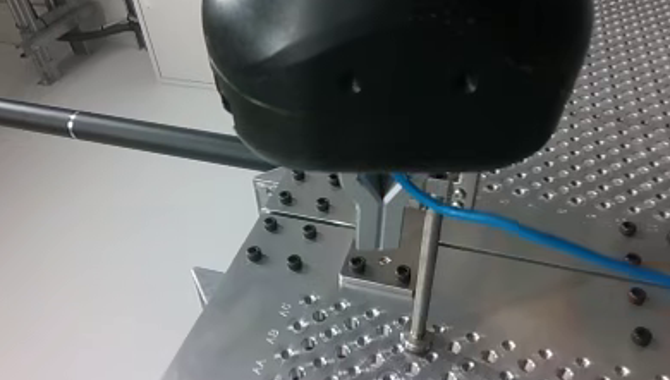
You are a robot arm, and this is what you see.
* **farthest of the surface at (184,250) and the surface at (569,119):** surface at (184,250)
* **the surface at (73,363) distance from viewpoint (millimetres):** 1082
* **nearest pick (the surface at (258,375), the surface at (203,217)):** surface at (258,375)
* **depth at the surface at (54,353) (millimetres):** 1102
* **est. distance the surface at (258,375) to the surface at (184,250) (millimetres):** 1069
* **the surface at (158,322) camera range (millimetres):** 1153
